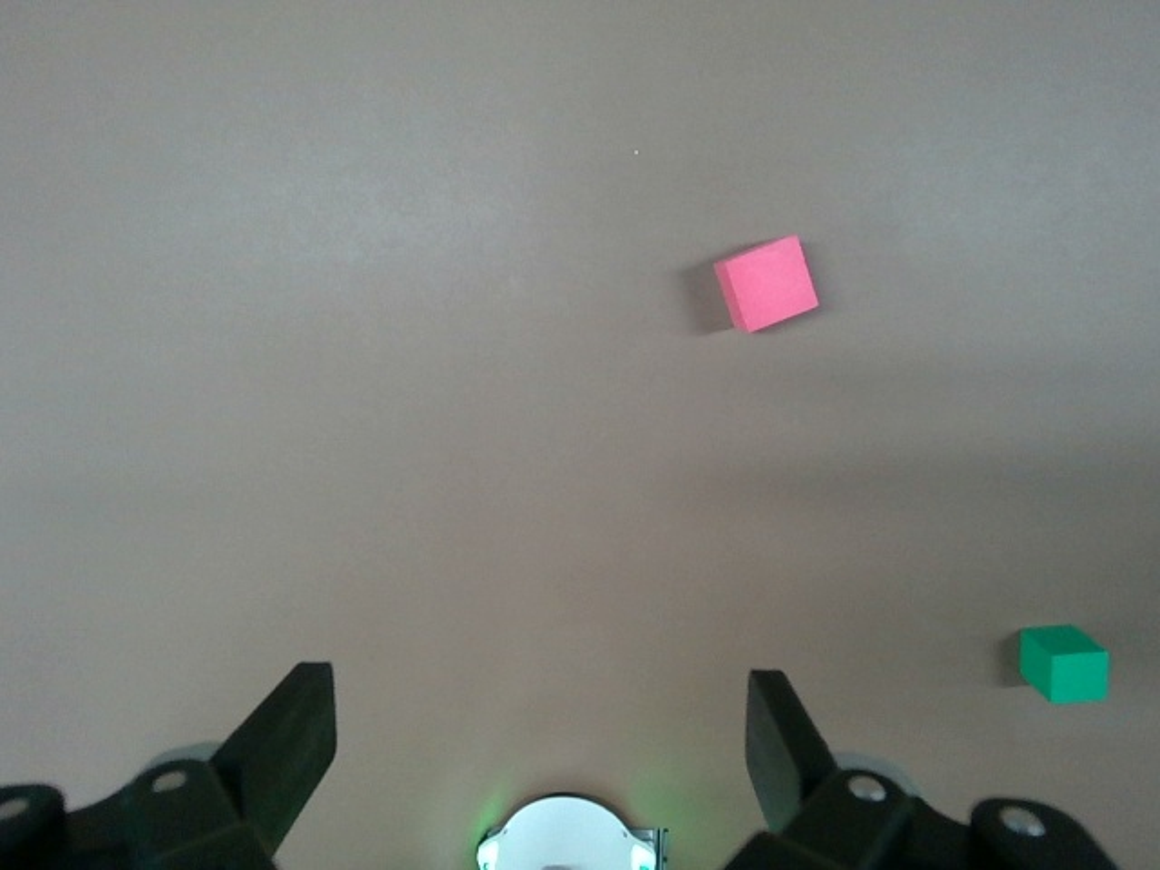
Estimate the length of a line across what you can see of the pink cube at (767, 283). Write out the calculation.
Real span ≈ 5.8 cm
Opposite edges: (755, 249), (780, 319)
Apparent span = √((780 - 755)² + (319 - 249)²) = 74 px
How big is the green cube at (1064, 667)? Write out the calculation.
Real span ≈ 7.0 cm
Opposite edges: (1064, 626), (1064, 702)
Apparent span = 702 - 626 = 76 px
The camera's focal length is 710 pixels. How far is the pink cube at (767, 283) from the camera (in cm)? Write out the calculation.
Depth = focal length × real span / apparent span = 710 × 5.8 / 74 = 55.6 cm
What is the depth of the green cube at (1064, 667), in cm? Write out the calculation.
Depth = focal length × real span / apparent span = 710 × 7.0 / 76 = 65.4 cm
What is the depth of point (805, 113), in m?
0.58
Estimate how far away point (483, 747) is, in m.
0.73
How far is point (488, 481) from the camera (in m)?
0.66
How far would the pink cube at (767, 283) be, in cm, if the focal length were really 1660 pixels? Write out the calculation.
Depth = focal length × real span / apparent span = 1660 × 5.8 / 74 = 130.1 cm
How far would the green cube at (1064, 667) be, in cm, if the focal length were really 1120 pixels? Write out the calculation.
Depth = focal length × real span / apparent span = 1120 × 7.0 / 76 = 103.2 cm
